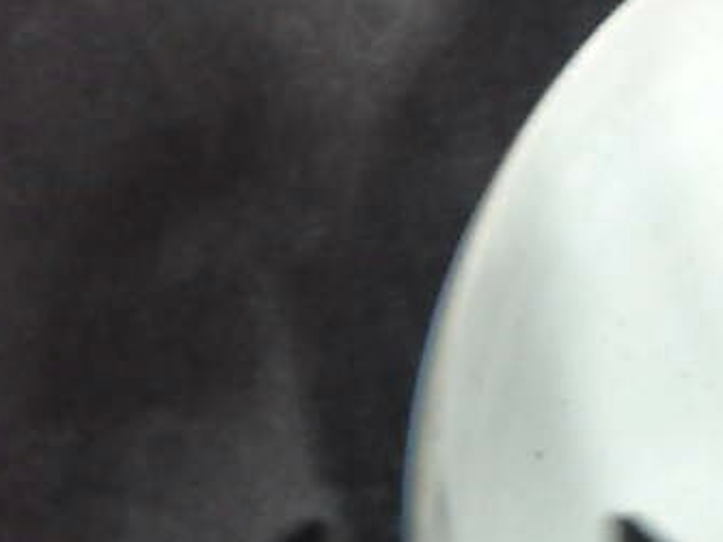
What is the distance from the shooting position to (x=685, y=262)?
0.576 feet

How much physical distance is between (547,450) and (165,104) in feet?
0.273

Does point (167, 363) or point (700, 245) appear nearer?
point (167, 363)

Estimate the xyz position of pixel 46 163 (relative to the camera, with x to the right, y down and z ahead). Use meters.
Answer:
(-0.047, -0.016, 0.156)

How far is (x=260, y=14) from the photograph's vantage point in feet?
0.550

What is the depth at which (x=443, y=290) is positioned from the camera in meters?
0.169

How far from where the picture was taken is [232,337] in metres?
0.159

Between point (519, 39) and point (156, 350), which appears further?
point (519, 39)

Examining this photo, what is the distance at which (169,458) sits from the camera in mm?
155

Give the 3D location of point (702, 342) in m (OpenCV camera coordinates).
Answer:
(0.063, 0.013, 0.175)

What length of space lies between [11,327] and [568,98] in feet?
0.312

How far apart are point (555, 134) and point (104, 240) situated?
74 millimetres

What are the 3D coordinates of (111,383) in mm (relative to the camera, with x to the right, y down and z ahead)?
(-38, 17, 154)

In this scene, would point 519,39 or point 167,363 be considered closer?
point 167,363

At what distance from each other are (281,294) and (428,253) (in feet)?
0.087

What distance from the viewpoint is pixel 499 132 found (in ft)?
0.577

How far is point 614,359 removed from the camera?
168 millimetres

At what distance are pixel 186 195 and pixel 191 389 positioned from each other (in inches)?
1.21

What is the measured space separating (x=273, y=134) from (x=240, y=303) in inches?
1.12

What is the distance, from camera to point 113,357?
0.507 feet

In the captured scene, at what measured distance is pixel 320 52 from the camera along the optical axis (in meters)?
0.169
